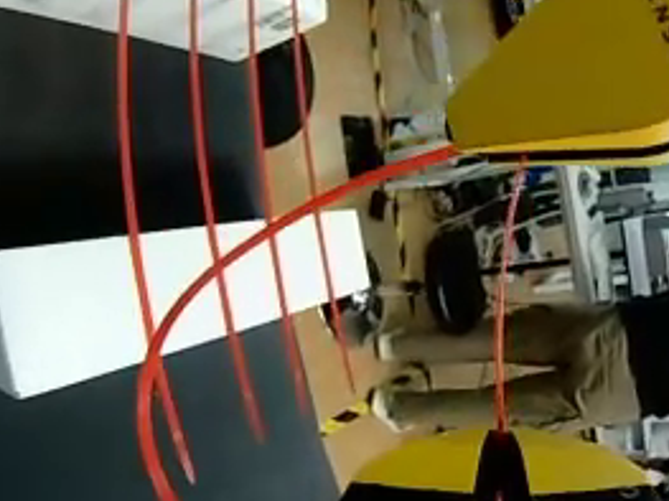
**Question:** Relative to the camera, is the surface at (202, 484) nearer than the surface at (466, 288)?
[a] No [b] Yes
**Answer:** [b]

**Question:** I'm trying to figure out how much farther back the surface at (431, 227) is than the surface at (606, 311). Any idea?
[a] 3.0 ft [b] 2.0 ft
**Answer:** [a]

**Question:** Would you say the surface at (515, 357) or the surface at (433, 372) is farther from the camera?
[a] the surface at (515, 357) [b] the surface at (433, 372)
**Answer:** [b]

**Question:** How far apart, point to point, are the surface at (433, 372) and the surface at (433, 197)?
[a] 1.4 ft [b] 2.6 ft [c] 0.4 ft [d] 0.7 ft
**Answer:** [b]

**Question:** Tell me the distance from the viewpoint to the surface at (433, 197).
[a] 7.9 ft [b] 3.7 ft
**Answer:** [a]

